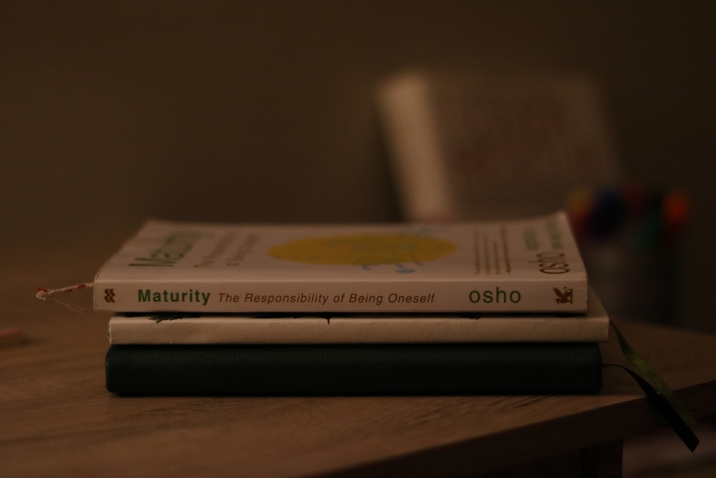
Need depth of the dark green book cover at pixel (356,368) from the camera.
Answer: Depth: 52.3 cm.
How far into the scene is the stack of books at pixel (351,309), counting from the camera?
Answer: That's 52.1 cm.
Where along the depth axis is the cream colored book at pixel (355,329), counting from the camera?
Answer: Maybe 52.1 cm.
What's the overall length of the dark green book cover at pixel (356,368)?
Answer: Roughly 20.9 cm.
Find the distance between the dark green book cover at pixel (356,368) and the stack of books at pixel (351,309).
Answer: Somewhere around 2.5 cm.
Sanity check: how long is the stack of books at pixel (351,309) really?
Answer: 21.4 cm or so.
